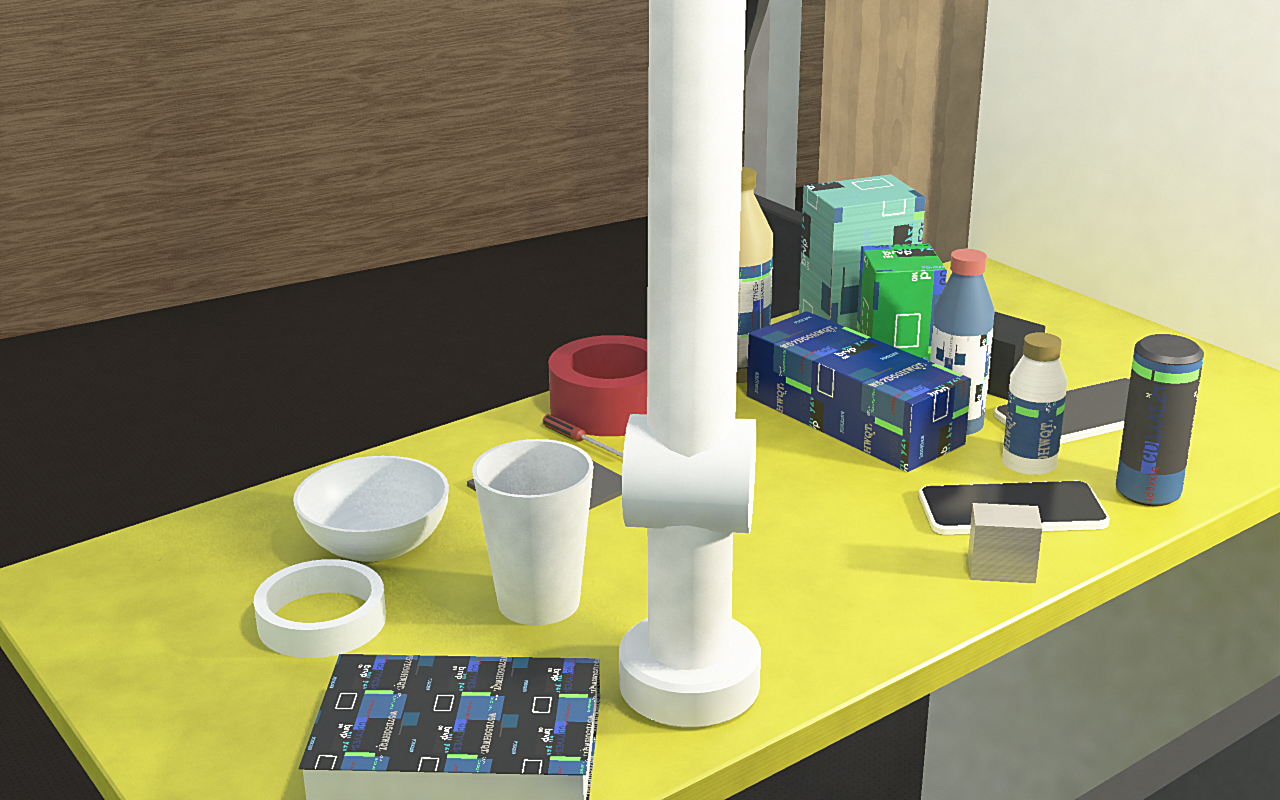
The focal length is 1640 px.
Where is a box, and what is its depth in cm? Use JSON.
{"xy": [900, 295], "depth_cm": 148.1}
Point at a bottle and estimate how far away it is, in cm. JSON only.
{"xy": [1035, 407], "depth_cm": 135.7}
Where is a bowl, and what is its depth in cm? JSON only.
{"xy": [372, 506], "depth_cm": 132.6}
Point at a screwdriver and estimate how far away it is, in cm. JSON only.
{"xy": [573, 432], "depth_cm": 144.2}
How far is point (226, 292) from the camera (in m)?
4.21
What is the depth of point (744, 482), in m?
1.01
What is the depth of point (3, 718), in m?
2.64
